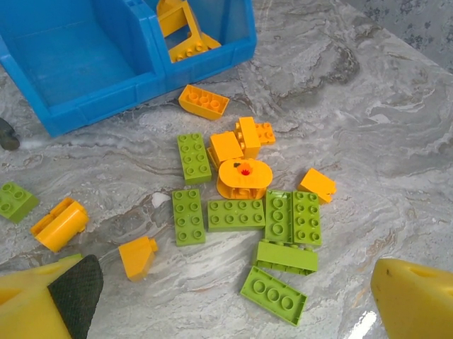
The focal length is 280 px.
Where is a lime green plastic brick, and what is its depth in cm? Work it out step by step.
Pixel: (263, 289)
Edges: (246, 279), (302, 312)
Apparent size = sqrt((302 - 246)^2 + (312 - 279)^2) = 65 px
Actual size ≈ 6.4 cm
Depth = focal length * actual size / apparent size = 280 * 6.4 / 65 = 27.6 cm
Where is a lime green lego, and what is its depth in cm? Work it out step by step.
Pixel: (227, 215)
Edges: (208, 215), (263, 215)
Apparent size = 263 - 208 = 55 px
Actual size ≈ 6.2 cm
Depth = focal length * actual size / apparent size = 280 * 6.2 / 55 = 31.6 cm
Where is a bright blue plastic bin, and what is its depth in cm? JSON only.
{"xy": [85, 60], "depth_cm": 41.7}
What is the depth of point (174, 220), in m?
0.308
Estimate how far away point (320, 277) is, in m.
0.308
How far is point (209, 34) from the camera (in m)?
0.481
